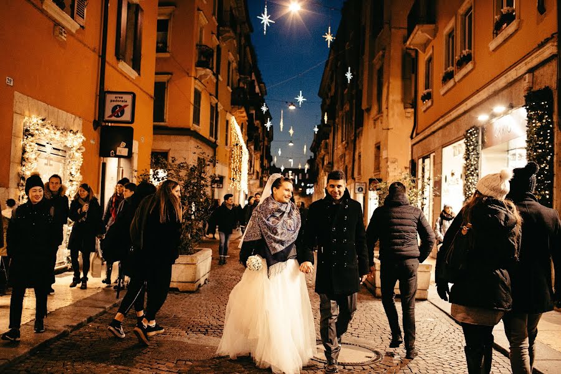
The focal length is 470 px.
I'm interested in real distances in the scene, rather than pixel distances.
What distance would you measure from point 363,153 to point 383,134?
530 cm

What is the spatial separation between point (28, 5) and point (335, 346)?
819 centimetres

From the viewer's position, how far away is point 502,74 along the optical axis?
9.90m

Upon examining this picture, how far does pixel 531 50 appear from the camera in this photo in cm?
870

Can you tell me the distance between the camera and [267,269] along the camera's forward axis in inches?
193

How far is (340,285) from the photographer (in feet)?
15.4

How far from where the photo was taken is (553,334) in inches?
242

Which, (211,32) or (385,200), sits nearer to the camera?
(385,200)

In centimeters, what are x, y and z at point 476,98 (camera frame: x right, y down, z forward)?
(473, -214, 1127)

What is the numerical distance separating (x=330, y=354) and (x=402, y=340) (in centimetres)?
152

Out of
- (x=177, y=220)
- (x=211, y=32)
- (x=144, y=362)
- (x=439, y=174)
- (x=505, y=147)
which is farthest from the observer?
(x=211, y=32)

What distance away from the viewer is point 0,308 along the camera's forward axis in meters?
6.57

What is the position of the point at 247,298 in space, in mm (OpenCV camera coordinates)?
(-352, 1182, 4938)

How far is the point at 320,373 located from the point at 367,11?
24571 mm

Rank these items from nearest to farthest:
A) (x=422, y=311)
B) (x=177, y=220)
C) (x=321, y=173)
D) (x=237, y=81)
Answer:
(x=177, y=220) < (x=422, y=311) < (x=237, y=81) < (x=321, y=173)

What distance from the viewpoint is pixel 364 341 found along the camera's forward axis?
5.84m

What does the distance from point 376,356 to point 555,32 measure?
20.5ft

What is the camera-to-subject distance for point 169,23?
70.7 feet

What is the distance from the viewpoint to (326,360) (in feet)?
15.7

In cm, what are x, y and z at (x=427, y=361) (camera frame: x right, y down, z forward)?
(161, 191, 512)

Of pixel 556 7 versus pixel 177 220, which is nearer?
pixel 177 220

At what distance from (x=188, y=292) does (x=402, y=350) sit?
4404 millimetres
